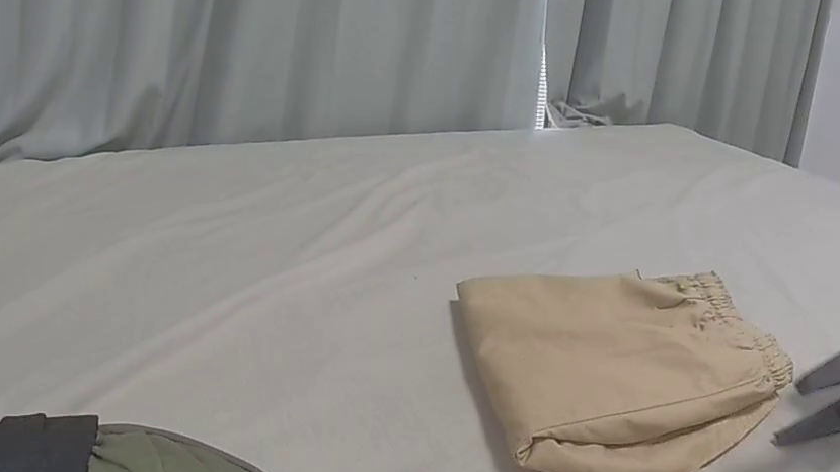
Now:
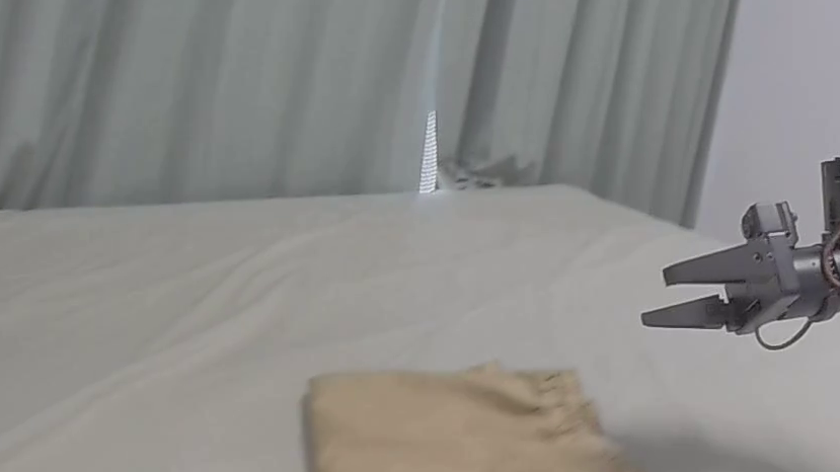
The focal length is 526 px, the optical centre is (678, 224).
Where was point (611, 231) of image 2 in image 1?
[723, 167]
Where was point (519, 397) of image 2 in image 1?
[667, 295]
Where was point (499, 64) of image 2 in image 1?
[608, 5]
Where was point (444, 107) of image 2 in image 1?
[556, 48]
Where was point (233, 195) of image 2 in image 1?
[356, 134]
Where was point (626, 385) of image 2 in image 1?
[759, 299]
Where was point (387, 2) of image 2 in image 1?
out of view
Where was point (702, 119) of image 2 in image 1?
[805, 62]
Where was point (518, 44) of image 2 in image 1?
out of view
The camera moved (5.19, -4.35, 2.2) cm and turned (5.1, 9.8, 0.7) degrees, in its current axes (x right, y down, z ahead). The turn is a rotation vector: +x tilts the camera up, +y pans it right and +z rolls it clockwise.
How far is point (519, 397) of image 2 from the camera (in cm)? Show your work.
Same point in image 1: (667, 295)
Lens distortion: too large to triangulate
Estimated depth ≈ 45.7 cm
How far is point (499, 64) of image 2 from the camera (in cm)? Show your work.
Same point in image 1: (608, 5)
Lens distortion: too large to triangulate
Estimated depth ≈ 139.7 cm
